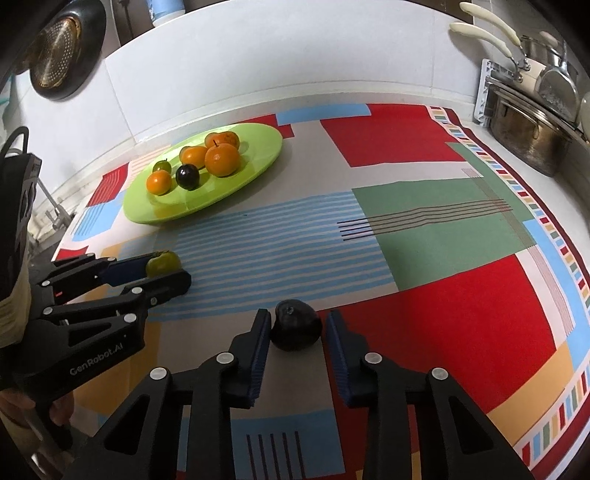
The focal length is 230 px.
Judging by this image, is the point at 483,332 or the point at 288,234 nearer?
the point at 483,332

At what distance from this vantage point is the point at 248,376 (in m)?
0.071

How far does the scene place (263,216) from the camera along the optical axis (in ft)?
0.635

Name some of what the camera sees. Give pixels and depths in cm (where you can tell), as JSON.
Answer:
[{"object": "green plate", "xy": [254, 162], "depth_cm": 23.0}, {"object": "colander", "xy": [59, 55]}, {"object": "dark fruit", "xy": [295, 329], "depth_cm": 10.9}]

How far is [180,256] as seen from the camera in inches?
6.96

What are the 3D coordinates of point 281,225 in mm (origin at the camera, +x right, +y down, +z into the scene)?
(-14, -24, 184)

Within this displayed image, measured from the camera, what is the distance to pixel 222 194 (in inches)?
7.36

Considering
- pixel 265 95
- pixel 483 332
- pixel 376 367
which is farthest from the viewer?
pixel 265 95

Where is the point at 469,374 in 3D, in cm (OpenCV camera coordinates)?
(10.3, 7.3, 9.4)

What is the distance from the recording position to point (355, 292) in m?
0.140

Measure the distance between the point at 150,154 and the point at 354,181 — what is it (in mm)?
359

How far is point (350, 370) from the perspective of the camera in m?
0.074

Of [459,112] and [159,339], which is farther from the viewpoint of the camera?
[459,112]

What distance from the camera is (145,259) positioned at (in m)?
0.149

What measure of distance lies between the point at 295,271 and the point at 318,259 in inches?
0.72

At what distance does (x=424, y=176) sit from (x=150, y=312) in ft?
0.949

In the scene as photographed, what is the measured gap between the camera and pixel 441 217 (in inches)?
6.71

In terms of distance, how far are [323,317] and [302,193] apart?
0.393ft
